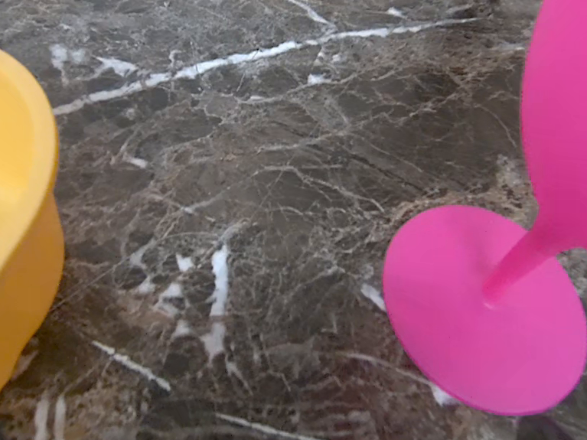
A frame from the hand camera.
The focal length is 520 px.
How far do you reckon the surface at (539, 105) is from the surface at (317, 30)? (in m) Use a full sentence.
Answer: The estimated distance from the surface at (317, 30) to the surface at (539, 105) is 0.165 m.
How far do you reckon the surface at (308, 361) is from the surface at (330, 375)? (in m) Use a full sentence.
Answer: The estimated distance from the surface at (330, 375) to the surface at (308, 361) is 0.008 m.
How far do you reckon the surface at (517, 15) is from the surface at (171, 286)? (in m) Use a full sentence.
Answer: The estimated distance from the surface at (171, 286) to the surface at (517, 15) is 0.239 m.
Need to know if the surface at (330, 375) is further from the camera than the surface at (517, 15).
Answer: nope
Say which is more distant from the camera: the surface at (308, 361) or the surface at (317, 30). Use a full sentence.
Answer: Out of the surface at (308, 361) and the surface at (317, 30), the one further from the camera is the surface at (317, 30).
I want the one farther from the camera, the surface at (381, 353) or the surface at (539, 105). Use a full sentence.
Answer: Looking at the surface at (381, 353) and the surface at (539, 105), the one further back is the surface at (381, 353).
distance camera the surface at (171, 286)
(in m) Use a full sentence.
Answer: The depth of the surface at (171, 286) is 0.184 m.
